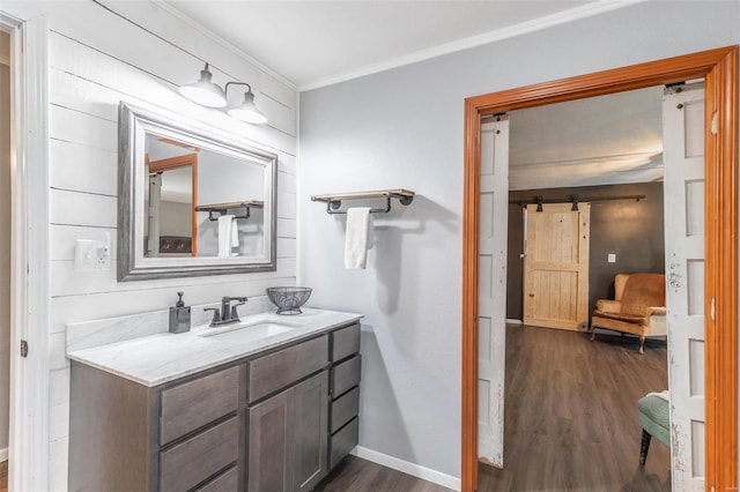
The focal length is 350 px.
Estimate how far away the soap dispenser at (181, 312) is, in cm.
166.3
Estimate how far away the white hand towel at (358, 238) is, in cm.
207.5
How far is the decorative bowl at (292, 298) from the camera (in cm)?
215.4
